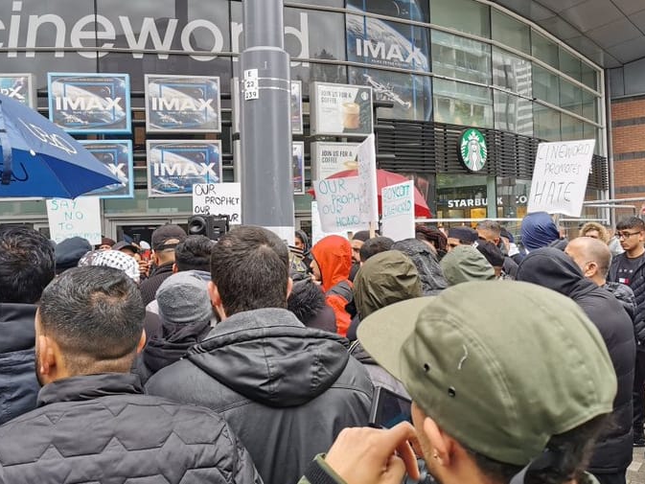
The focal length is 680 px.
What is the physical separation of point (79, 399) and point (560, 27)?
23040 millimetres

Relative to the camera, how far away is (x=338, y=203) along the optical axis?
26.4ft

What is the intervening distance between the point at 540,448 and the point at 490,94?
747 inches

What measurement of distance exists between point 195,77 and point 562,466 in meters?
14.3

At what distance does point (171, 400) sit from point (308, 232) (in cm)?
1447

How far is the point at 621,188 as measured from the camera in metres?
27.3

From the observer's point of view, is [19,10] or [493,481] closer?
[493,481]

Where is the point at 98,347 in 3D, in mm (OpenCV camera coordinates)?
(-600, 282, 1815)

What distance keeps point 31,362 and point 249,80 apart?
3.70m

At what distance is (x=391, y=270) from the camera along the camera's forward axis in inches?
117

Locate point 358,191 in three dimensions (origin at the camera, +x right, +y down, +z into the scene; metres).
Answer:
(0.42, -0.59, 7.87)

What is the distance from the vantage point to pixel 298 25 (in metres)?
15.6

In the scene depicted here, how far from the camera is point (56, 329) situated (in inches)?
71.9

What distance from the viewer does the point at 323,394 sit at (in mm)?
2143

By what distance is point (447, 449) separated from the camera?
1208mm

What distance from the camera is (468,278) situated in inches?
163

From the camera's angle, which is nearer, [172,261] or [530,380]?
[530,380]

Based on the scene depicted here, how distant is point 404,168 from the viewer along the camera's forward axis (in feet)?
55.2

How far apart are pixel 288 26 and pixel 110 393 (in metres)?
14.8

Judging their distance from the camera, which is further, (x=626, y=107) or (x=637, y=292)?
(x=626, y=107)

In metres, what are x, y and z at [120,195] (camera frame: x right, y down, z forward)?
(-4.14, -0.96, 13.88)

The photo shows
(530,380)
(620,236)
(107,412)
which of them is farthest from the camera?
(620,236)

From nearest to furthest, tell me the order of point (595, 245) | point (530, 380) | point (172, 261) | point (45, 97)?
1. point (530, 380)
2. point (595, 245)
3. point (172, 261)
4. point (45, 97)
